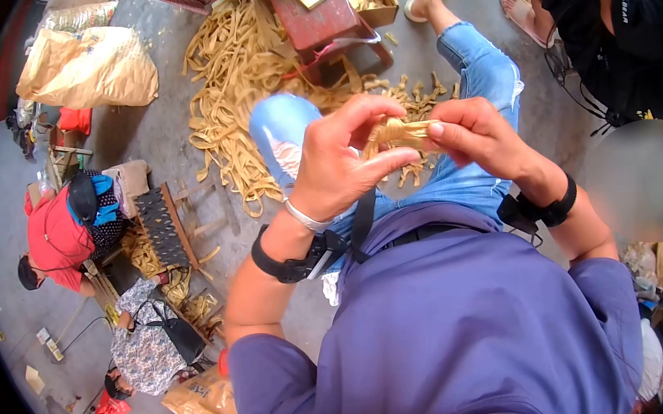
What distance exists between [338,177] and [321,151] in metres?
0.026

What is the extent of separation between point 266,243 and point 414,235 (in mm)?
216

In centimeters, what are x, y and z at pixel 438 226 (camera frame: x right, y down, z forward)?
(15.7, 3.0, 34.5)

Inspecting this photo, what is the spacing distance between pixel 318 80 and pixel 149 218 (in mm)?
790

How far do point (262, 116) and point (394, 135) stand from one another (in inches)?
9.34

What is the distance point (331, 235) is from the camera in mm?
296

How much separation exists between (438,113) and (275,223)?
0.187 m

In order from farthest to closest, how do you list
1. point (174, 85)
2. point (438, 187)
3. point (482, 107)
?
point (174, 85) → point (438, 187) → point (482, 107)

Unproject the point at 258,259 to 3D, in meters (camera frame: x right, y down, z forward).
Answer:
(-0.078, 0.056, 0.255)

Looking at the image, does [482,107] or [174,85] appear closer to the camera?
[482,107]

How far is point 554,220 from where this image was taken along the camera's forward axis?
0.643 ft

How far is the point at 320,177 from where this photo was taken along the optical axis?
0.646ft

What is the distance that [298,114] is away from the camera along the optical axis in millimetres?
355

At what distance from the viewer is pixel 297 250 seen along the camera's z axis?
24.1cm

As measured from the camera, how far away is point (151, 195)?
0.729 meters

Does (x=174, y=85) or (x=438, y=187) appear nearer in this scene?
(x=438, y=187)

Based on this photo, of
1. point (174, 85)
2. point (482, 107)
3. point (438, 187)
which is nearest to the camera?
point (482, 107)

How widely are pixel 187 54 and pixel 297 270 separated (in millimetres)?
1113

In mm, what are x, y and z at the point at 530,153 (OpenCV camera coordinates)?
(189, -49, 177)

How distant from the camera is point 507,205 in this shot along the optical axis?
253mm

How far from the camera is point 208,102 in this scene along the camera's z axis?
0.848 metres

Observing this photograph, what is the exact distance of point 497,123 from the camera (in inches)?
6.73
